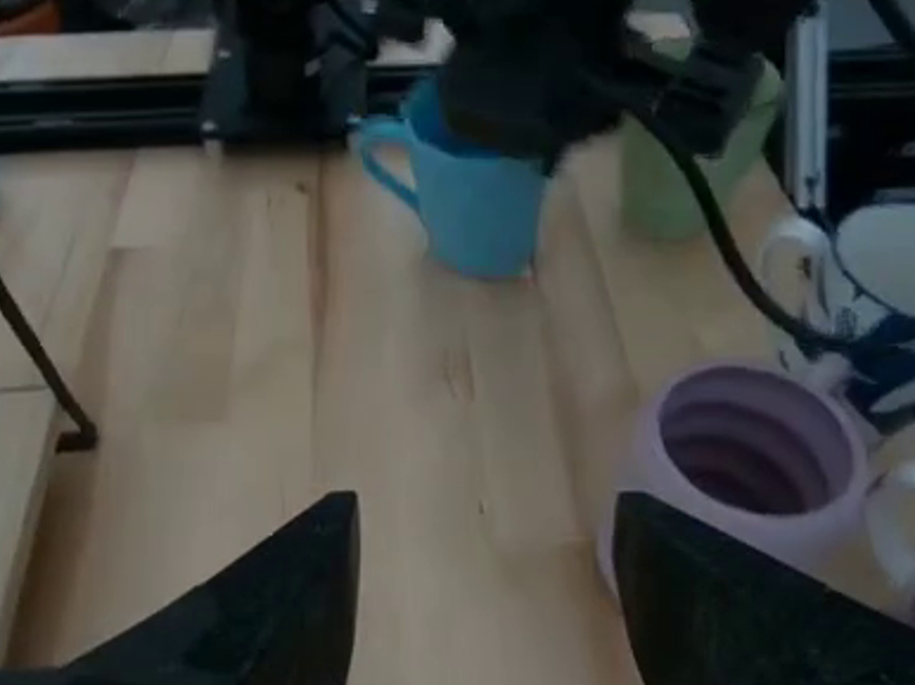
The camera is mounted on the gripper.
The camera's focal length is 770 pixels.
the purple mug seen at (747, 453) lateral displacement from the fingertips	right: 5 in
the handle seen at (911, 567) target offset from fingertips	right: 8 in, down: 5 in, forward: 8 in
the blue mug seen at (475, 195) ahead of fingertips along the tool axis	14 in
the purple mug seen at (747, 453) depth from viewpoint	13 in
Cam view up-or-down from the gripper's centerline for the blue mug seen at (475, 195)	up
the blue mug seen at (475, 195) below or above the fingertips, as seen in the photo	above
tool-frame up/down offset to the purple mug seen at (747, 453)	down: 3 in
